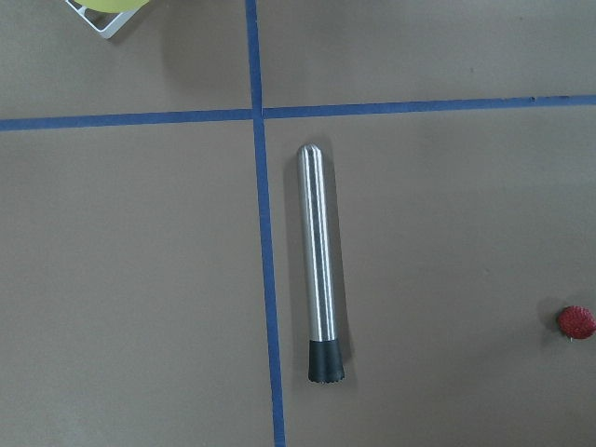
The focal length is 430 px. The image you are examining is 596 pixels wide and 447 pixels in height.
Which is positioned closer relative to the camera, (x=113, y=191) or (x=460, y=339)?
(x=113, y=191)

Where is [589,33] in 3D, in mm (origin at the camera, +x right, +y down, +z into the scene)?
(285, -189, 422)

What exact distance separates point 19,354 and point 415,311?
0.354 meters

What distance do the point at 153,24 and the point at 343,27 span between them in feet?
0.563

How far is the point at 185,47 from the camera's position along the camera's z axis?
1.273 ft

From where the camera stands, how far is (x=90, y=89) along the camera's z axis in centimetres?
38.1

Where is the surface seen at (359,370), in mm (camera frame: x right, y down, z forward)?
(57, 133, 400)

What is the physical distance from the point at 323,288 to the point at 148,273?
0.510ft

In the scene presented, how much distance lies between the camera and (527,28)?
1.367ft

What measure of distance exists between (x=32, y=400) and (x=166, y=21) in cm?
35.3

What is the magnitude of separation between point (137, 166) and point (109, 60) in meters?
0.096

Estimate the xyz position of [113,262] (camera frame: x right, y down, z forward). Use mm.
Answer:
(-163, 32, 381)

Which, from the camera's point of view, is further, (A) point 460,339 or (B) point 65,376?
(A) point 460,339

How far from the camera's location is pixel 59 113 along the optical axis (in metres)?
0.378

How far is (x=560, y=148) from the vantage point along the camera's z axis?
0.419 metres

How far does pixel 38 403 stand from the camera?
37.4 centimetres

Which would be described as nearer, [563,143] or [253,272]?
[253,272]

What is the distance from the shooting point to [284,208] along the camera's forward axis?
395 millimetres

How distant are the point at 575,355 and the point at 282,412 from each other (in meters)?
0.288

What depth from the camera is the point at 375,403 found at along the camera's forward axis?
0.401 m

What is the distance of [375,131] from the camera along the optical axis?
0.403 m
